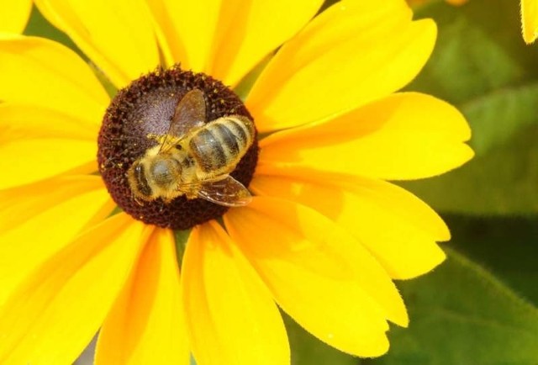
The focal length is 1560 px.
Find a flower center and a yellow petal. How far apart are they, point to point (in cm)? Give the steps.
Flower center: at (176, 148), depth ≈ 14.8 cm
Yellow petal: at (374, 141), depth ≈ 15.3 cm
Gap across the image ≈ 1.9 cm
Depth gap = 15.3 - 14.8 = 0.5 cm
Total distance = √(gap across the image² + depth gap²) = √(1.9² + 0.5²) = 2.0 cm
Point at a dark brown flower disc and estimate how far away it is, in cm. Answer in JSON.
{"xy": [156, 119], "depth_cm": 15.0}
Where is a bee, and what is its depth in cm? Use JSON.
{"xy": [194, 157], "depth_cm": 14.7}
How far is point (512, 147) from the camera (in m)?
0.176
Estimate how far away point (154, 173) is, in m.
0.147
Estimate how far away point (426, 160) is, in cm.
15.1
